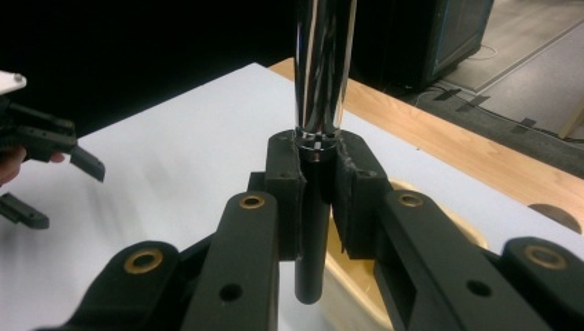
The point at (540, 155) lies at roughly 125 cm from the camera.
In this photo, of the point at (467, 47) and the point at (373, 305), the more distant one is the point at (467, 47).
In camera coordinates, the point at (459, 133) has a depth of 43 cm.
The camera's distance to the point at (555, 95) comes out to 152 cm.
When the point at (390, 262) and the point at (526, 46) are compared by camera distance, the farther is the point at (526, 46).
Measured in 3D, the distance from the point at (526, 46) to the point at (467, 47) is 48 cm.
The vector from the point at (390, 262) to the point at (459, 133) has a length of 43 cm.
